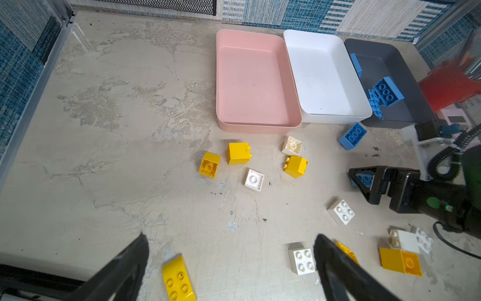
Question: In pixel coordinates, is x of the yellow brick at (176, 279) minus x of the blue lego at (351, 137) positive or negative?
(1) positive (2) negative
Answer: 2

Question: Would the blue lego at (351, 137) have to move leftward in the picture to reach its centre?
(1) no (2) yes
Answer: 2

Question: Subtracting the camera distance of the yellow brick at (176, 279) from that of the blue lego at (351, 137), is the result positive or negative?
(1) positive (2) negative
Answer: 1

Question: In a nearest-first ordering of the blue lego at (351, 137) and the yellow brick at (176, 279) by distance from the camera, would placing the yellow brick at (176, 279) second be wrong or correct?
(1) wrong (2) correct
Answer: 1

